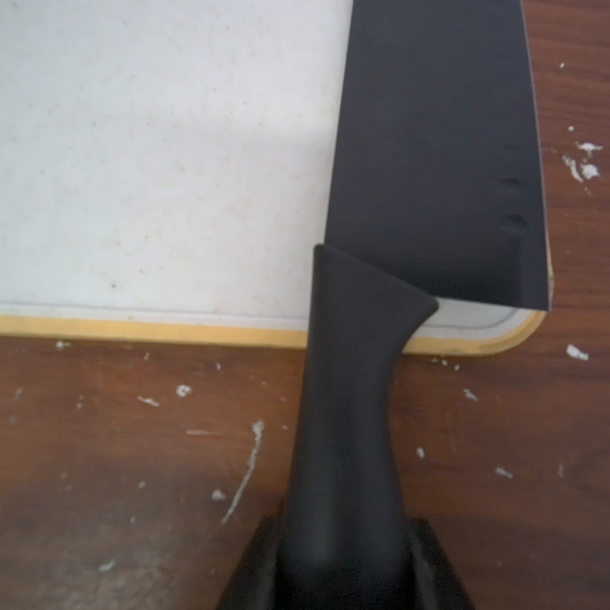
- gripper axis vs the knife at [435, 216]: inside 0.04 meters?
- No
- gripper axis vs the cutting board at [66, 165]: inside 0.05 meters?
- No
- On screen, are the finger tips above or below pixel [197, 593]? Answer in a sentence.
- In the picture, the finger tips are above pixel [197, 593].
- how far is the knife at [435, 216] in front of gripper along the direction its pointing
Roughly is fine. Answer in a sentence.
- In the pointing direction, the distance still to close between the jaws and the knife at [435, 216] is 0.06 meters.
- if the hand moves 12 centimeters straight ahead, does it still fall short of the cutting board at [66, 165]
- No
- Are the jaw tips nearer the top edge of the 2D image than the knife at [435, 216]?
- No.
